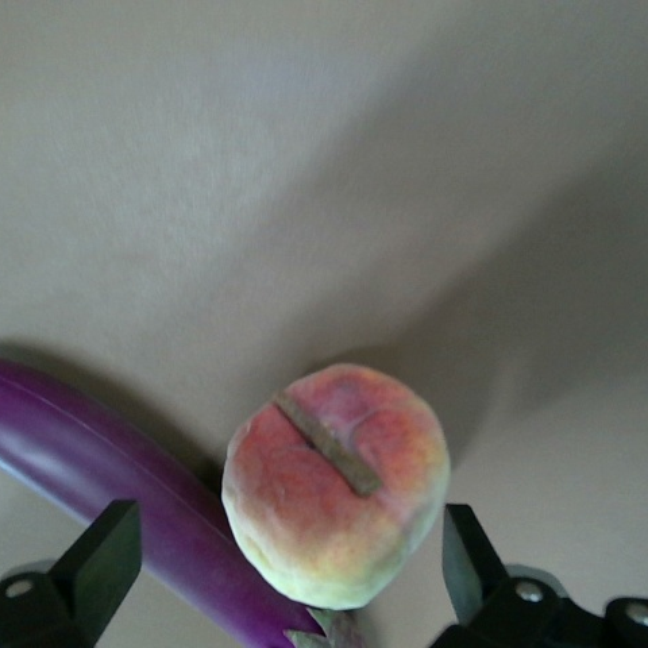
- sideways move to the peach at pixel (324, 543) (mm; positive means right): 9
